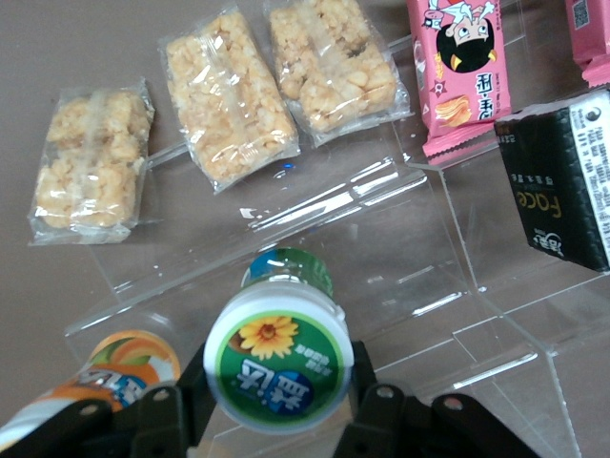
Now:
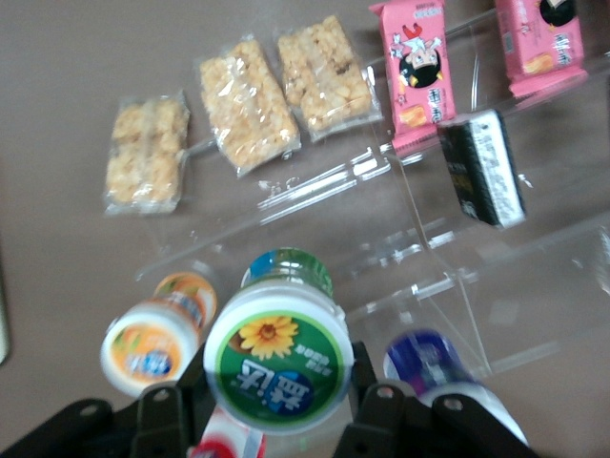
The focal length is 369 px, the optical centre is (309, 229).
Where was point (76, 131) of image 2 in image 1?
[4, 133]
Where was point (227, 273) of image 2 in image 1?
[203, 318]
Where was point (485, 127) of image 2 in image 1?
[594, 118]
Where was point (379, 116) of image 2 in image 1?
[407, 113]
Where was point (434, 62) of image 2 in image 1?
[484, 37]
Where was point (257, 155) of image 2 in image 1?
[240, 164]
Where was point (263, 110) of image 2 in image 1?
[249, 104]
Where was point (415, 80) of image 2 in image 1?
[458, 62]
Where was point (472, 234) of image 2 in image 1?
[518, 267]
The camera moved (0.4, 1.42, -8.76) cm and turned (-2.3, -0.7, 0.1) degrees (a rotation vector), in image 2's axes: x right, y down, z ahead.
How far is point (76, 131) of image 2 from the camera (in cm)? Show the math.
Match in image 1: (4, 133)
Lens distortion: small
With the camera's turn undone = (4, 133) rotated by (2.3, 0.7, -0.1) degrees = (8, 119)
Parallax in x = 8 - 76 = -68 px
Pixels from centre = 8 - 309 = -301 px
Depth = (focal length * move right - pixels from centre * move ahead) / parallax = (369 * 0.4 - (-301) * (-8.76)) / (-68) = (147.6 - 2636.76) / (-68) = -2489.16 / (-68) = 36.6 cm
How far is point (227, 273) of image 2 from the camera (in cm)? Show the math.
Match in image 1: (203, 318)
Lens distortion: small
With the camera's turn undone = (203, 318) rotated by (2.3, 0.7, -0.1) degrees = (209, 302)
Parallax in y = 302 - 273 = 29 px
Pixels from centre = 302 - 229 = 73 px
Depth = (focal length * move down - pixels from centre * move ahead) / parallax = (369 * 1.42 - 73 * (-8.76)) / 29 = (523.98 - (-639.48)) / 29 = 1163.46 / 29 = 40.1 cm
